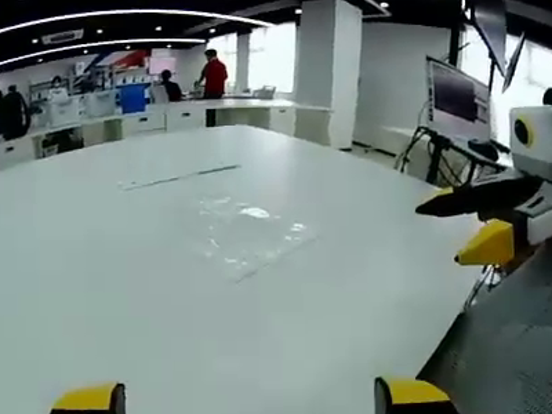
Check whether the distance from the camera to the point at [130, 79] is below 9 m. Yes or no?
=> Yes
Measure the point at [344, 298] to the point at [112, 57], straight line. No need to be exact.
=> Around 753 cm
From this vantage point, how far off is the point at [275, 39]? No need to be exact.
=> Around 552 cm
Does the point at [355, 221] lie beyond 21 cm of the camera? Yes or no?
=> Yes
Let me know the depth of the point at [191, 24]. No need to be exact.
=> Around 590 cm
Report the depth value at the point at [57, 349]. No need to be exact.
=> Around 19 cm
